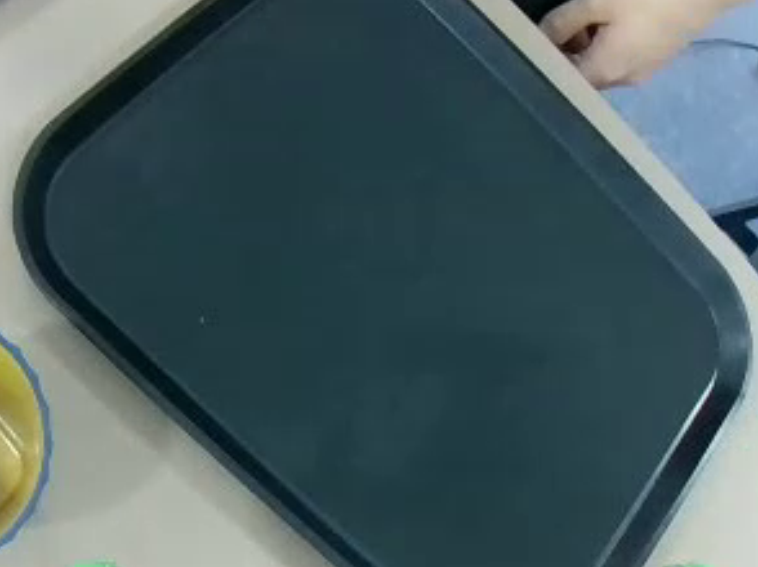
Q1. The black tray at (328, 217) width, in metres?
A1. 0.345 m.

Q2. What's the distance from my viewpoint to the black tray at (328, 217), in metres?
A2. 0.434 m.

